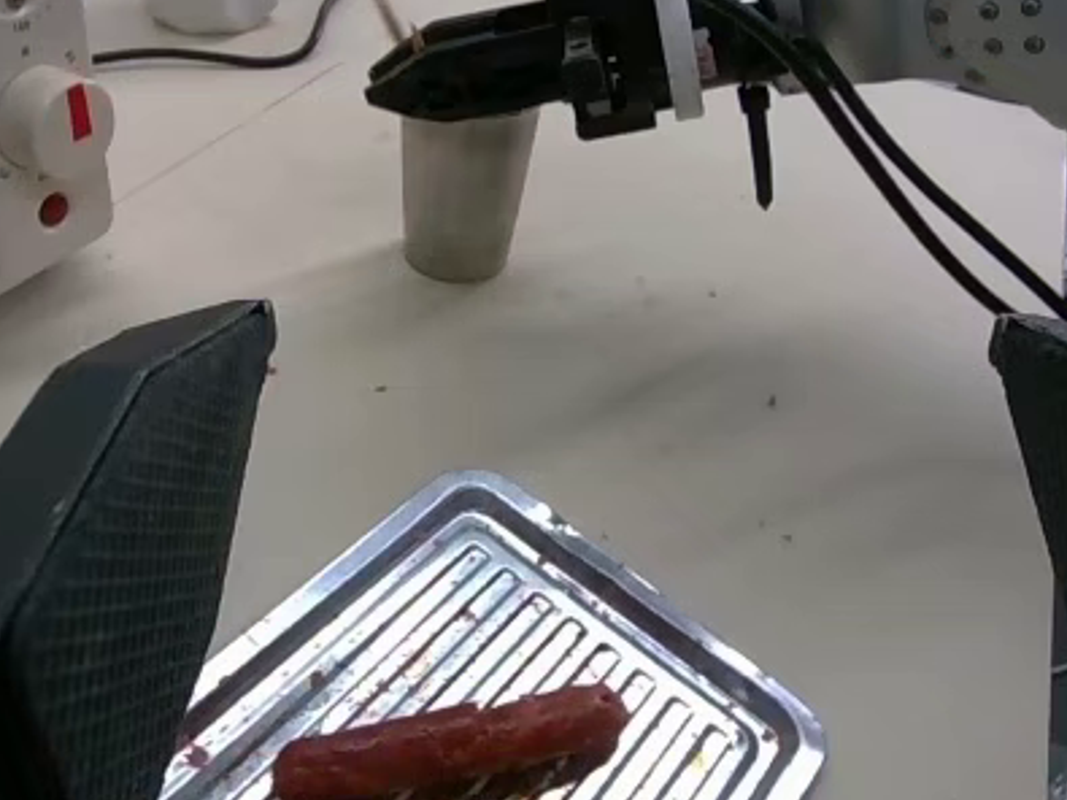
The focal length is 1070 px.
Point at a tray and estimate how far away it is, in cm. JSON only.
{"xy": [474, 601], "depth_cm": 31.6}
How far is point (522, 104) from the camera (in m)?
0.38
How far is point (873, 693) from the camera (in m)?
0.31
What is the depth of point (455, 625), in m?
0.31
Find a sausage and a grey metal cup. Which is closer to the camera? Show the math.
Sausage: at (449, 747), depth ~ 26.5 cm
Grey metal cup: at (463, 168), depth ~ 41.2 cm
Depths: 26.5 < 41.2
Closer to the camera: sausage
